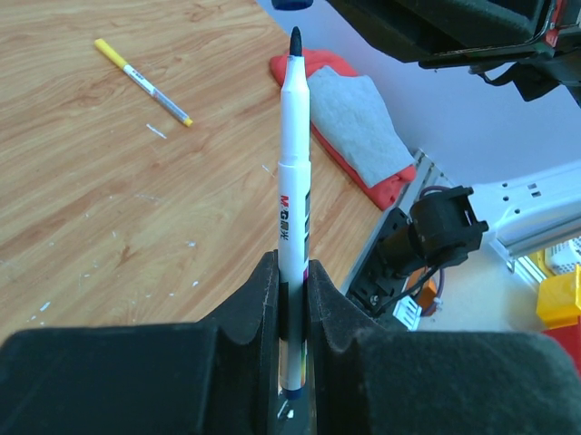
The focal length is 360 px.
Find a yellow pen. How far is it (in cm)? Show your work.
Position in the image: (142, 82)
Opposite edges: (95, 40), (191, 125)
Span in pixels = sqrt((191 - 95)^2 + (125 - 40)^2) = 128 px
Real span ≈ 14.5 cm
Distance from the camera = focal length * real span / span in pixels = 360 * 14.5 / 128 = 40.8 cm
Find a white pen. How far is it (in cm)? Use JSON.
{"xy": [292, 163], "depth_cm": 10.1}
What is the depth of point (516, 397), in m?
0.03
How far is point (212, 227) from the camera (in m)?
0.40
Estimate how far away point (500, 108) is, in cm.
62.3
